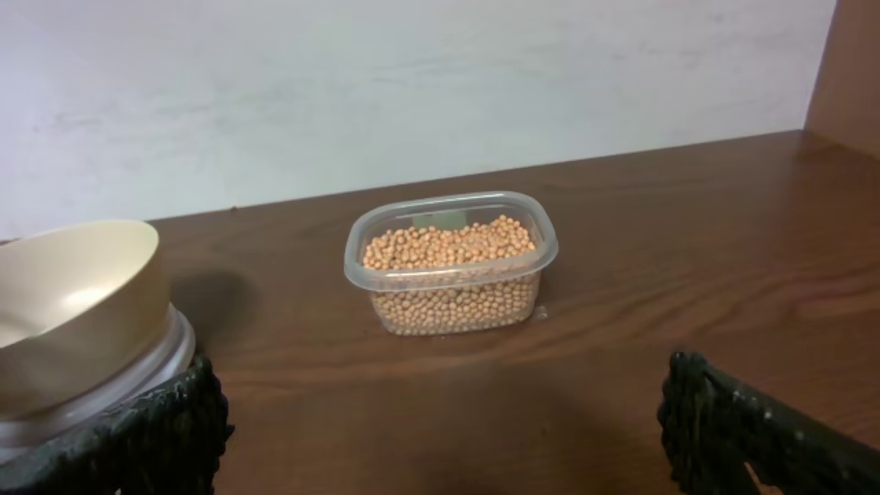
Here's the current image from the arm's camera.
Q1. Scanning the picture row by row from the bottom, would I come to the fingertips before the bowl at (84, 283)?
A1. yes

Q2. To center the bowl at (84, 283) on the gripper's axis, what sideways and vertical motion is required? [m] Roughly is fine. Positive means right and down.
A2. [-0.30, 0.11]

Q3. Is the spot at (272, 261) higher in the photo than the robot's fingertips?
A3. yes

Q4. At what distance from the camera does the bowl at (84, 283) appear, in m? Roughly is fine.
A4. 0.37

